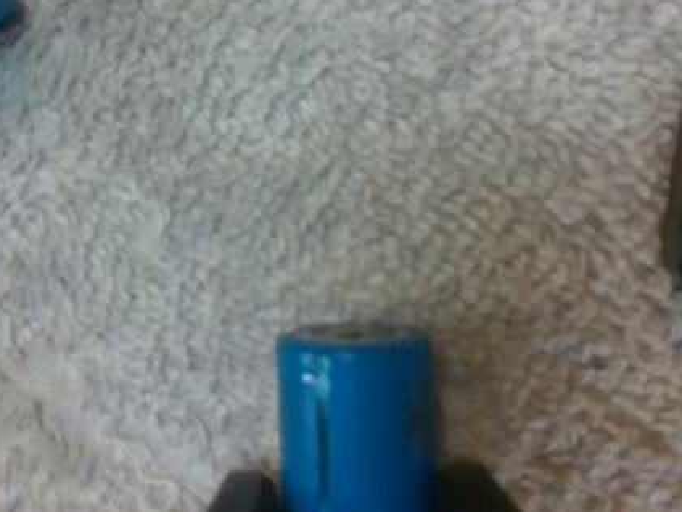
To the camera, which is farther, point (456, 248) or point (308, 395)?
point (456, 248)

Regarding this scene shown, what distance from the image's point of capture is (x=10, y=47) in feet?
0.414

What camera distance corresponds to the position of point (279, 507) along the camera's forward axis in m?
0.096

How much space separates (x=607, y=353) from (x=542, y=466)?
0.051 feet

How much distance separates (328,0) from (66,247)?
4.6cm

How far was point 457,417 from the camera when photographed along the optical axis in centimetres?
11.9

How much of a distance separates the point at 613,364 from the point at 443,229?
0.025 metres

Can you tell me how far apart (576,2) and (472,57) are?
1.3cm

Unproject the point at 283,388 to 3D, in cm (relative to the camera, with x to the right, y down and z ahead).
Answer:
(-0.5, 1.2, 9.2)

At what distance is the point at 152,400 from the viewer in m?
0.127

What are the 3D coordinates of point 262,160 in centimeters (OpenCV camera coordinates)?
(-1.0, -1.2, 12.1)

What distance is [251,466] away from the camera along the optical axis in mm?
125

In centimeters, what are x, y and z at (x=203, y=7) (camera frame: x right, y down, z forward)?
(-1.7, -3.1, 12.0)

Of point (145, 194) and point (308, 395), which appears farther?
point (145, 194)

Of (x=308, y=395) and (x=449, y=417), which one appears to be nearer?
(x=308, y=395)

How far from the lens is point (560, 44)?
0.112 m

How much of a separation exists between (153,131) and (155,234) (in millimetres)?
13

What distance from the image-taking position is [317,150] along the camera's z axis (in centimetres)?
11.9

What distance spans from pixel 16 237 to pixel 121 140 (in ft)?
0.065

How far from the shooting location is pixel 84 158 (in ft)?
0.413

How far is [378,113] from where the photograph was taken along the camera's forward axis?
0.117 m
